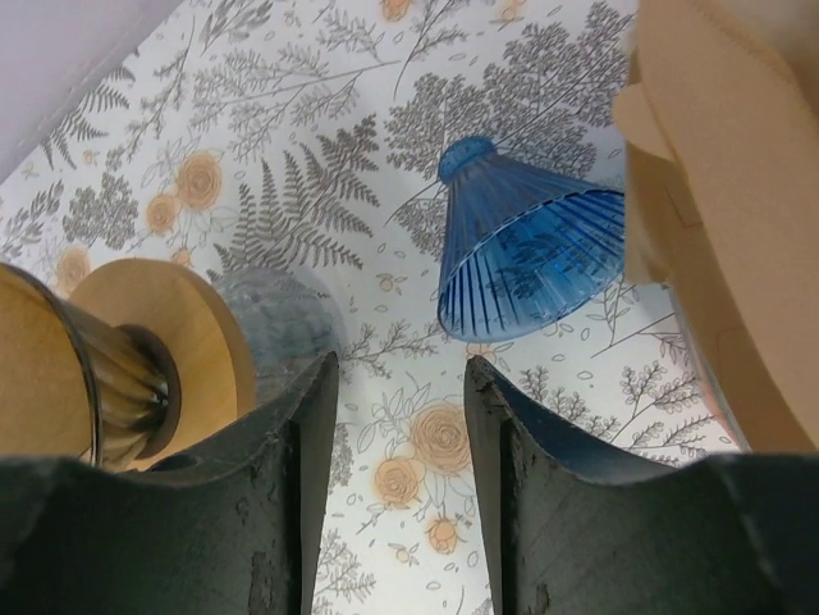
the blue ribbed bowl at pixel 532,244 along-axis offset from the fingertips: 108 mm
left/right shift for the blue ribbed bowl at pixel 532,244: 68 mm right
